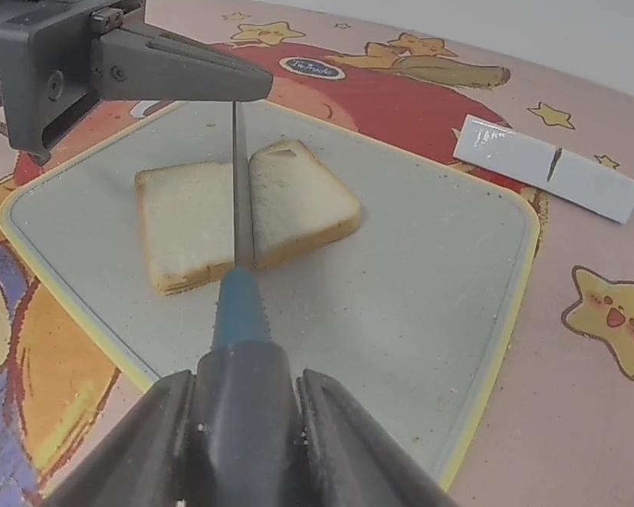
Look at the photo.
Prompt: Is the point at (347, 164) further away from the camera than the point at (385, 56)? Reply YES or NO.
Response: NO

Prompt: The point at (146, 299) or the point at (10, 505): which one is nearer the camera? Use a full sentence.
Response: The point at (146, 299) and the point at (10, 505) differ in depth, and the closer of them is the point at (10, 505).

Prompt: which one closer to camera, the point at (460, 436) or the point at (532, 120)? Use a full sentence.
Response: Of the two, the point at (460, 436) and the point at (532, 120), the one nearest the camera is the point at (460, 436).

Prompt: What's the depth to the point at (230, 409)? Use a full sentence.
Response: The scene depth at the point at (230, 409) is 0.071m.

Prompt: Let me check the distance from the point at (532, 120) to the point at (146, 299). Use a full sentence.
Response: In the real scene, the point at (532, 120) and the point at (146, 299) are separated by 0.310m, point to point.

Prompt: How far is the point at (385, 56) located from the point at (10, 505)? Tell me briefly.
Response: Straight-line distance, the point at (385, 56) to the point at (10, 505): 0.425m.

